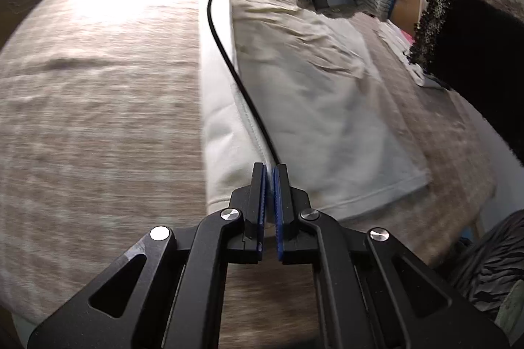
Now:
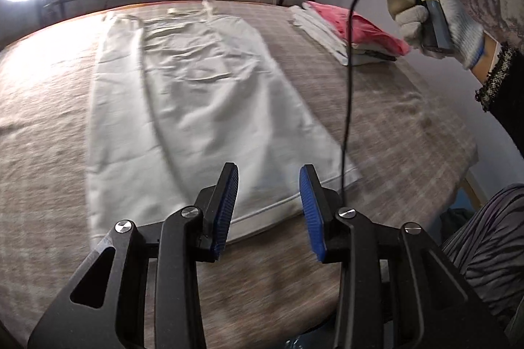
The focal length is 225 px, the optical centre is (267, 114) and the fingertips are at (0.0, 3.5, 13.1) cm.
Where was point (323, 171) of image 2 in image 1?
[414, 169]
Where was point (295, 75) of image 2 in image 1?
[388, 84]
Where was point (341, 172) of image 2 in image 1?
[423, 173]
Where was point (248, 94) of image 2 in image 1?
[363, 92]
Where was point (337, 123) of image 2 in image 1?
[417, 133]
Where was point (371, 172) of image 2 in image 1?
[436, 178]
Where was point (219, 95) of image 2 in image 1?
[343, 86]
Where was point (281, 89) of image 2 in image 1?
[383, 94]
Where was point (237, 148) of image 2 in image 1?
[361, 136]
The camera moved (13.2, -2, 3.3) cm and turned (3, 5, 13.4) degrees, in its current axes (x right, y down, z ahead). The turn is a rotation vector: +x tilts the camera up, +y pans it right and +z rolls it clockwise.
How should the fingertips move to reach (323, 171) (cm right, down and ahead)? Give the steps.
Match in image 1: (414, 169)
Lens distortion: too large to triangulate
Estimated depth: about 23.9 cm
Right of the camera: about 6.2 cm
Down from the camera: about 6.4 cm
From the fingertips = (right, down, depth) - fingertips = (6.2, 6.4, 23.9) - (0.0, 3.5, 13.1) = (6.2, 2.9, 10.8) cm
Would closing now pinch that exact spot? no
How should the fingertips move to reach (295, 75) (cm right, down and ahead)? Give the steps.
Match in image 1: (388, 84)
Lens distortion: too large to triangulate
Estimated depth: about 36.8 cm
Right of the camera = (x - centre x) * depth / focal length = (295 - 267) * 36.8 / 225 = 4.6 cm
Down from the camera = (y - centre y) * depth / focal length = (75 - 114) * 36.8 / 225 = -6.4 cm
From the fingertips = (right, down, depth) - fingertips = (4.6, -6.4, 36.8) - (0.0, 3.5, 13.1) = (4.6, -9.9, 23.7) cm
Would closing now pinch that exact spot? no
